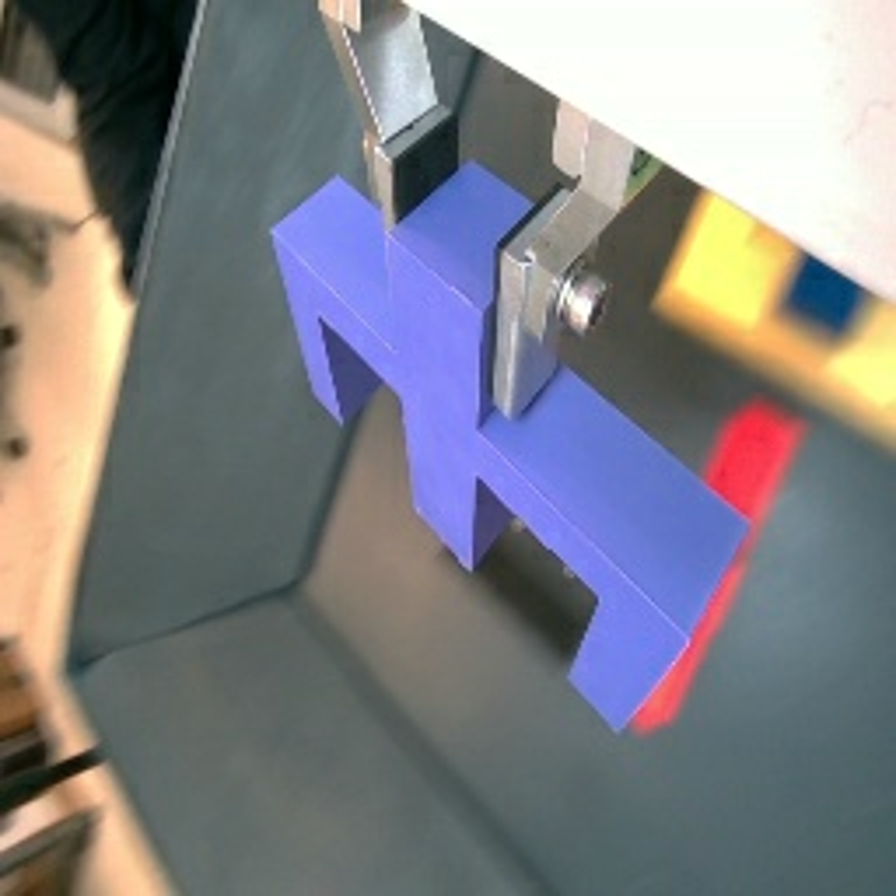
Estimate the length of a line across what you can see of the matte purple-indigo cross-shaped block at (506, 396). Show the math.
Real size ~ 15.2 cm
Opposite edges: (326, 188), (697, 617)
Apparent size = sqrt((697 - 326)**2 + (617 - 188)**2) = 567 px
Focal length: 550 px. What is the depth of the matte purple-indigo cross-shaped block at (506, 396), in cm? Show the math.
Depth = focal length * real size / apparent size = 550 * 15.2 / 567 = 14.7 cm
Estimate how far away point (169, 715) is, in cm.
52.6
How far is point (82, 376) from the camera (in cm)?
275.7
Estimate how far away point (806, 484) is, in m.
0.354
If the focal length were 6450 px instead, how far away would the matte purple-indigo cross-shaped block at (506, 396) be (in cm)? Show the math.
Depth = focal length * real size / apparent size = 6450 * 15.2 / 567 = 172.9 cm
